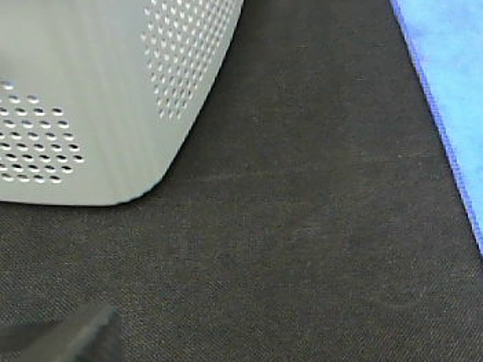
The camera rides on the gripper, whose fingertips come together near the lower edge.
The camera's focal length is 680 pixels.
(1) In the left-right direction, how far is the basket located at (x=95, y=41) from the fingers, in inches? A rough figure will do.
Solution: left by 4
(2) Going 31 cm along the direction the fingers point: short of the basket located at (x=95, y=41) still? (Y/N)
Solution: N
